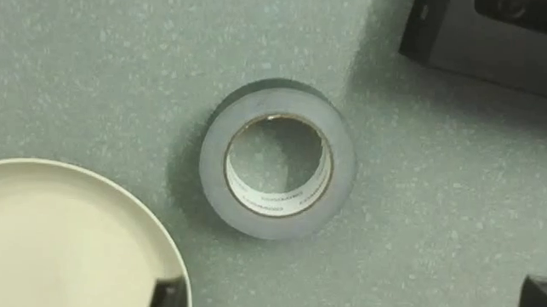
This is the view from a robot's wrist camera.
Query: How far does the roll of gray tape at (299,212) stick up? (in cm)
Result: Its top is 5.3 cm up.
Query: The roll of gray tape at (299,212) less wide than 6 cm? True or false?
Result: False.
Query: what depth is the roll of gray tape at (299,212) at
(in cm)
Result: The camera is 47.2 cm from the roll of gray tape at (299,212).
